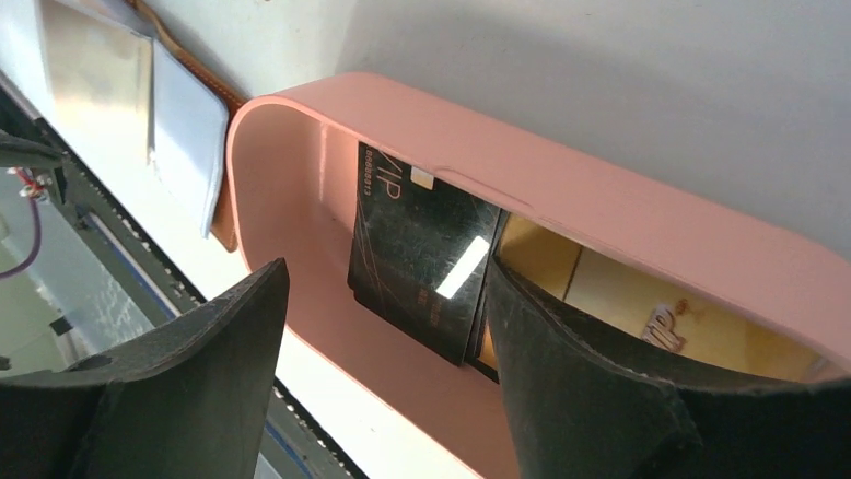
how far is the pink tray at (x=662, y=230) off the gripper centerline, left or right? A rough figure will do. Say it as you would aloud.
fifty-eight millimetres right

How far ahead of your fingertips is the black card, counting only the way the gripper faces? A rough figure will do. Say it as you would aloud.
seventeen millimetres

Can you see if the black card is left of the fingertips? Answer yes or no.
no

